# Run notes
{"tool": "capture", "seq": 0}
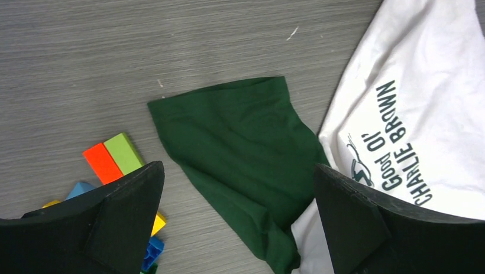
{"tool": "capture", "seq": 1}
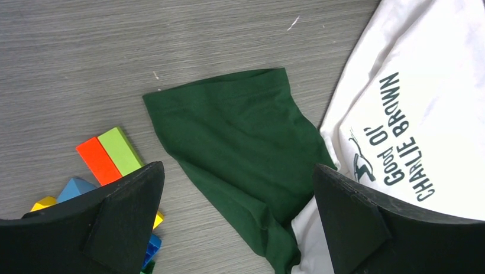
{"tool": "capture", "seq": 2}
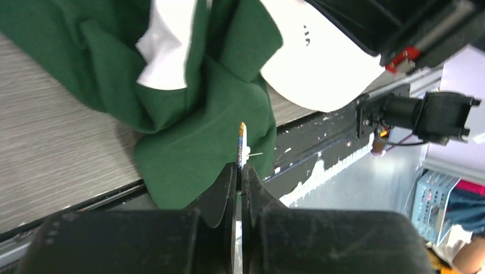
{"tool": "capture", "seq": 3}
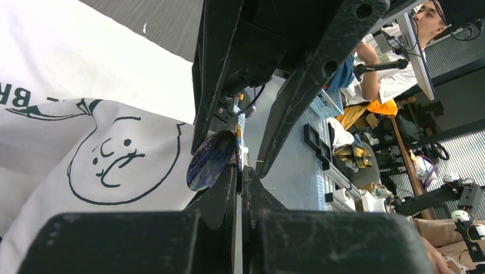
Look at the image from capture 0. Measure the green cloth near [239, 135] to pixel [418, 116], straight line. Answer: About 10.6 inches
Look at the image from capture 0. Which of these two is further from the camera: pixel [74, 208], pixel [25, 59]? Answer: Pixel [25, 59]
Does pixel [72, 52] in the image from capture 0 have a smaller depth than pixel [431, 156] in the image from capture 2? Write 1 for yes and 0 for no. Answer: 1
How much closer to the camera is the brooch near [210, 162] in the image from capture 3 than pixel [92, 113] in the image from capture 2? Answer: 2.2 inches
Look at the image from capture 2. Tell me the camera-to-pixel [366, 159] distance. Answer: About 21.4 inches
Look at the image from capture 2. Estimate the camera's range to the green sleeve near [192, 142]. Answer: About 10.4 inches
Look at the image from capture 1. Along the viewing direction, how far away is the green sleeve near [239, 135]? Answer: About 12.8 inches
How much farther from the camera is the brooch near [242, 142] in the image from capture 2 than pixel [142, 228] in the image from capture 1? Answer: 1.0 inches
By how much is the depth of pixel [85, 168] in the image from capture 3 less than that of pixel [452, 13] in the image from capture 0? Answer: 7.3 inches
